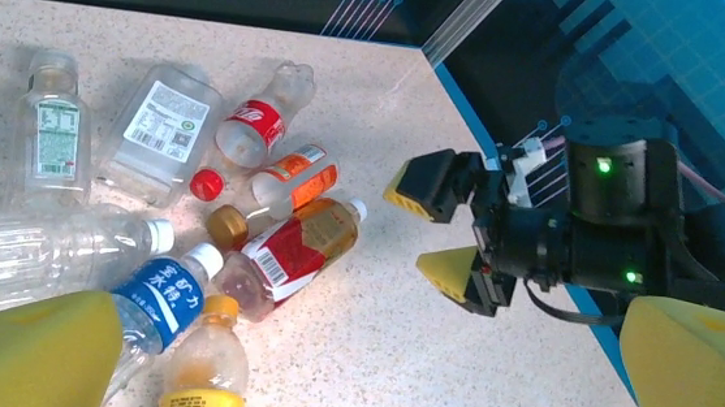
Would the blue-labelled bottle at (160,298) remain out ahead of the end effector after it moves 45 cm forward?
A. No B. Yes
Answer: A
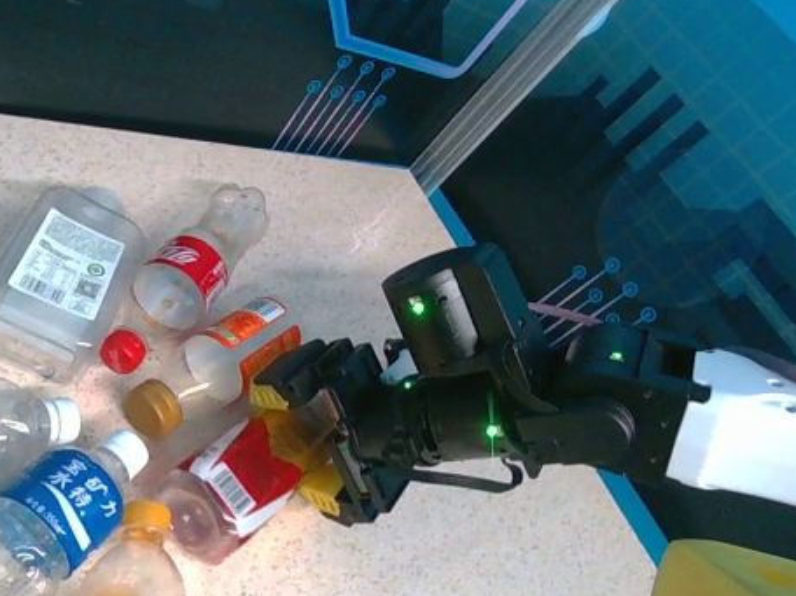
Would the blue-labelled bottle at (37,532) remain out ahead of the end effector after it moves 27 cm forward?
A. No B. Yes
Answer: A
